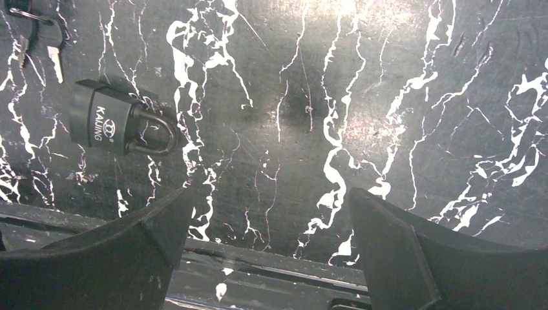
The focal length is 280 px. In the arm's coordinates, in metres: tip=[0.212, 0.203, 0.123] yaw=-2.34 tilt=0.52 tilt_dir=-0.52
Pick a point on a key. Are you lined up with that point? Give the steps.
Key: at (50, 29)
Going straight down, the gripper lands at: (281, 134)
Offset right in the image ≈ -0.195 m
Offset up in the image ≈ 0.087 m
Image right, in the arm's axes = (cos(yaw), sin(yaw)) = (cos(-2.34), sin(-2.34)) = (-0.696, -0.718)
Image up, in the arm's axes = (-sin(yaw), cos(yaw)) = (0.718, -0.696)
Move = offset right × image right + offset up × image up = -0.195 × (-0.696, -0.718) + 0.087 × (0.718, -0.696) = (0.198, 0.079) m
Target = tip + move = (0.212, 0.203) + (0.198, 0.079) = (0.410, 0.282) m
Length of the move = √(0.198² + 0.079²) = 0.213 m
Lined up (within 0.02 m)? 0.213 ≥ 0.02, so no
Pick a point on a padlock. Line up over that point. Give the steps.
Padlock: at (107, 112)
Going straight down, the gripper lands at: (281, 134)
Offset right in the image ≈ -0.142 m
Offset up in the image ≈ 0.022 m
Image right, in the arm's axes = (cos(yaw), sin(yaw)) = (cos(-2.34), sin(-2.34)) = (-0.696, -0.718)
Image up, in the arm's axes = (-sin(yaw), cos(yaw)) = (0.718, -0.696)
Move = offset right × image right + offset up × image up = -0.142 × (-0.696, -0.718) + 0.022 × (0.718, -0.696) = (0.115, 0.087) m
Target = tip + move = (0.212, 0.203) + (0.115, 0.087) = (0.327, 0.290) m
Length of the move = √(0.115² + 0.087²) = 0.144 m
Lined up before moving (within 0.02 m)? 0.144 ≥ 0.02, so no
